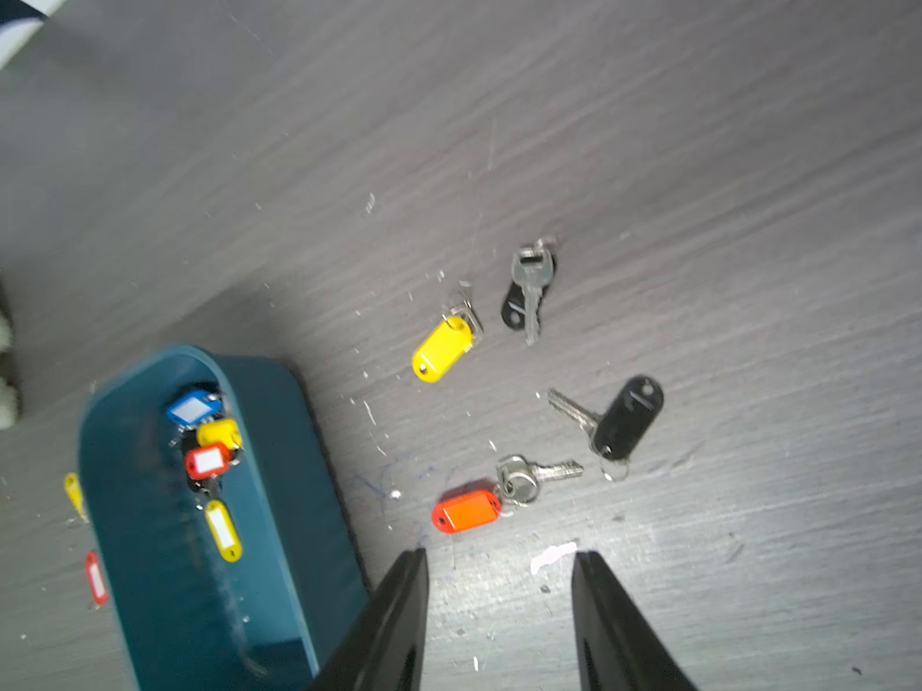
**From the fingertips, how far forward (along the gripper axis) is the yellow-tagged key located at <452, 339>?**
16.2 centimetres

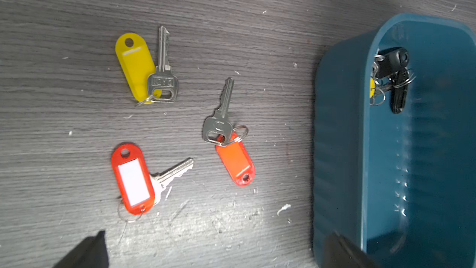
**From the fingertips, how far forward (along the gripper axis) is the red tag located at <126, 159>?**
8.4 centimetres

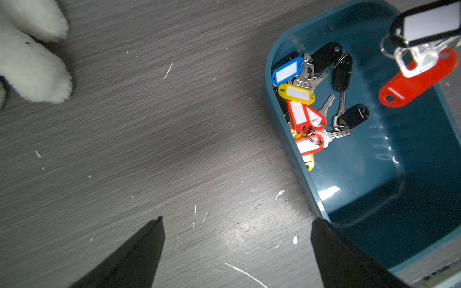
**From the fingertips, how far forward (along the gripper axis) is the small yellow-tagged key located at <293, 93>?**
14.5 centimetres

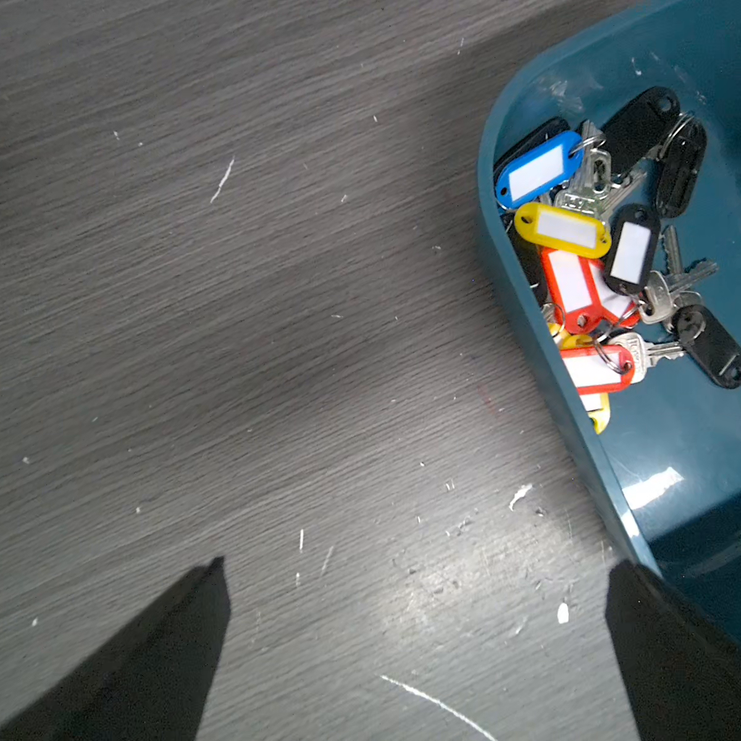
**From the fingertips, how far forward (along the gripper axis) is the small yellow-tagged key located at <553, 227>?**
14.3 centimetres

